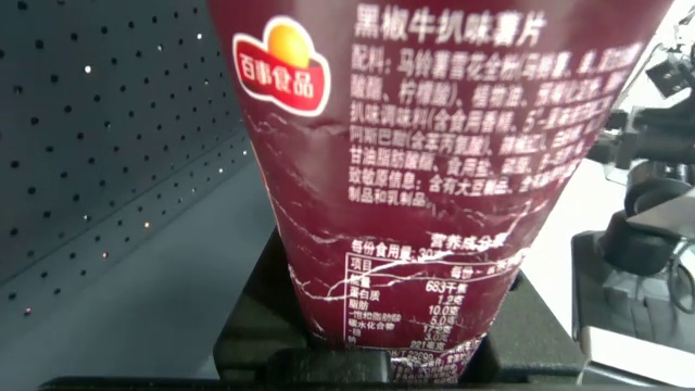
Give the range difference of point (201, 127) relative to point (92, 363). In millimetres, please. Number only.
139

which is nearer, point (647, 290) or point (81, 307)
point (81, 307)

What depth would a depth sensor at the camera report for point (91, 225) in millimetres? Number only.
324

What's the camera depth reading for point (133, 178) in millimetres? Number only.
351

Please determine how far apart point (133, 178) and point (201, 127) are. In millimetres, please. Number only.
103

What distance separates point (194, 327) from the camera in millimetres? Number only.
318

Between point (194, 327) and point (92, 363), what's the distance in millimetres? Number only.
77

